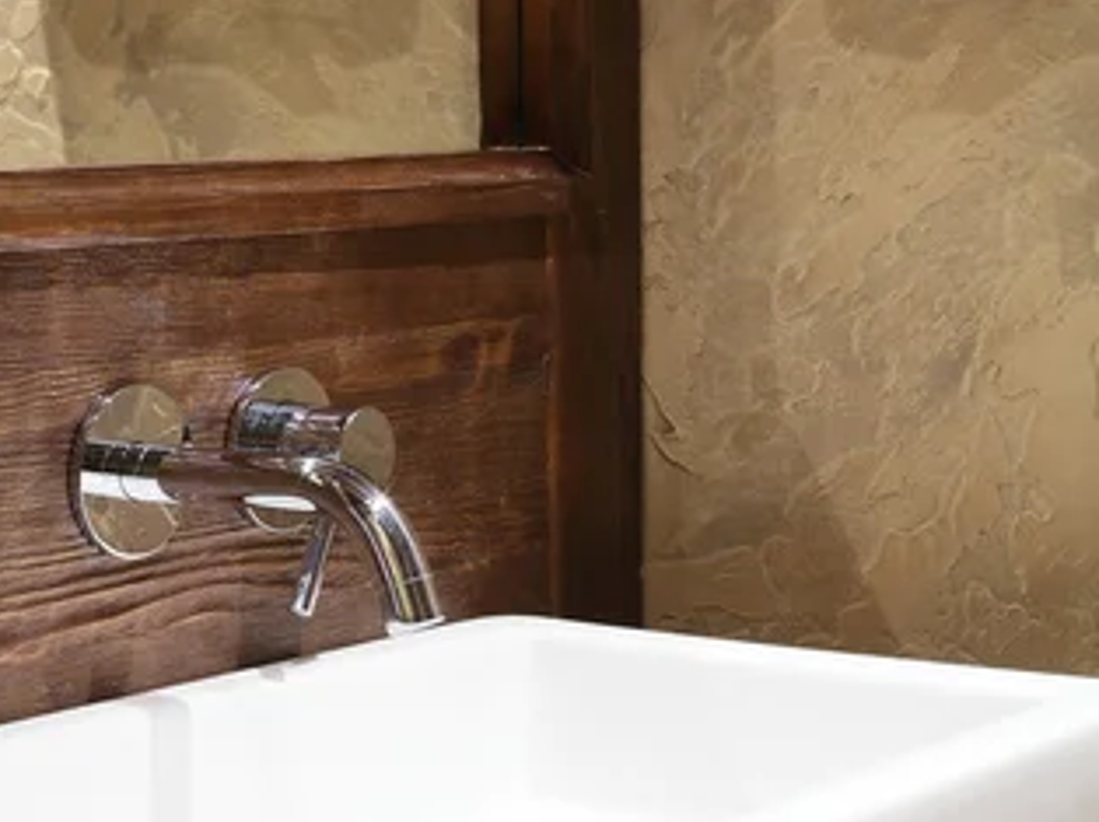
which bigger the metal wall plate at [127, 473] vs the chrome faucet handle at [313, 438]	the chrome faucet handle
